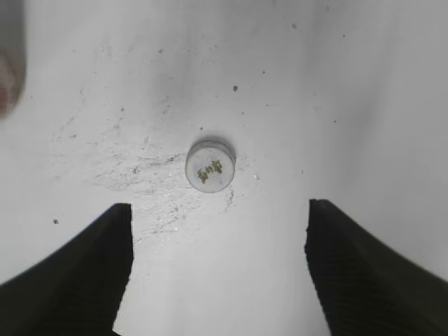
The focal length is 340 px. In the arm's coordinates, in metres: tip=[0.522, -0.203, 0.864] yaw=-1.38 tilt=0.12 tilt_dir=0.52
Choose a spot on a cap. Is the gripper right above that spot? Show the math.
Cap: at (209, 165)
Going straight down, the gripper lands at: (225, 156)
Gap right in the image ≈ -0.009 m
Gap up in the image ≈ -0.005 m
Image right, in the arm's axes = (cos(yaw), sin(yaw)) = (cos(-1.38), sin(-1.38)) = (0.190, -0.982)
Image up, in the arm's axes = (-sin(yaw), cos(yaw)) = (0.982, 0.190)
Move = gap right * image right + gap up * image up = -0.009 * (0.190, -0.982) + (-0.005) * (0.982, 0.190) = (-0.007, 0.008) m
New position = tip + move = (0.522, -0.203) + (-0.007, 0.008) = (0.515, -0.195) m
Distance to move = sqrt((-0.007)^2 + 0.008^2) = 0.011 m
Lined up (within 0.02 m)? 0.011 < 0.02, so yes
